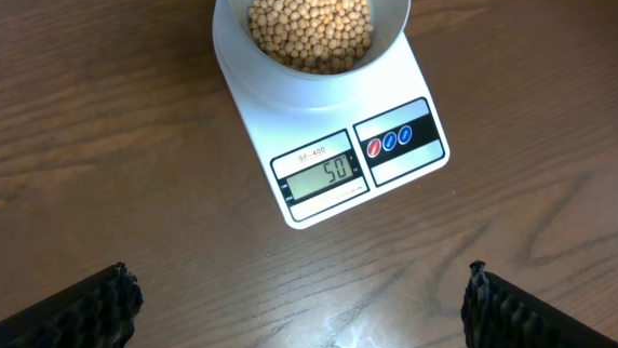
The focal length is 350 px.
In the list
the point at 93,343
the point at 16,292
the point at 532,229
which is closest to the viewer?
the point at 93,343

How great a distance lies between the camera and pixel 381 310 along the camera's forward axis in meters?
0.303

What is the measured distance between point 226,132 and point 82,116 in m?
0.117

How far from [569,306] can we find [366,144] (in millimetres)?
244

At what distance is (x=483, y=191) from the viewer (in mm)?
319

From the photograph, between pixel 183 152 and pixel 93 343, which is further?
pixel 183 152

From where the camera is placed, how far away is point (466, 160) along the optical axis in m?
0.319

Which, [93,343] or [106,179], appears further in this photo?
[106,179]

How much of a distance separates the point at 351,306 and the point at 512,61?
0.887 ft

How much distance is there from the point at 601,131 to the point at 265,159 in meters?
0.322

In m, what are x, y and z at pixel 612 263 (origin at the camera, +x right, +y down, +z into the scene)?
(0.284, 0.084, 0.331)

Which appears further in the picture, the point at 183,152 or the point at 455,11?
the point at 455,11

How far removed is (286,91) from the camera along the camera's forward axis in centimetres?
25.6

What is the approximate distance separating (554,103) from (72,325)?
39.6 centimetres

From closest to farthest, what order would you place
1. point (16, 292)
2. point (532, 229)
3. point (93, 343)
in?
point (93, 343) < point (16, 292) < point (532, 229)

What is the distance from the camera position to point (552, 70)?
0.334 metres

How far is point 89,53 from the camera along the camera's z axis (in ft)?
0.932

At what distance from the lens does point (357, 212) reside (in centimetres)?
30.5

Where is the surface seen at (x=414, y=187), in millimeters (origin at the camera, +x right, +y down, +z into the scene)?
(93, 12, 312)

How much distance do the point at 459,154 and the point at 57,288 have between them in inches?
13.95

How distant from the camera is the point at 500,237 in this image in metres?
0.319

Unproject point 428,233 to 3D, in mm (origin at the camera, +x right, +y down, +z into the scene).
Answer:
(105, 53, 311)

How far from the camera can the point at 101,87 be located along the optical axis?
28.4 cm
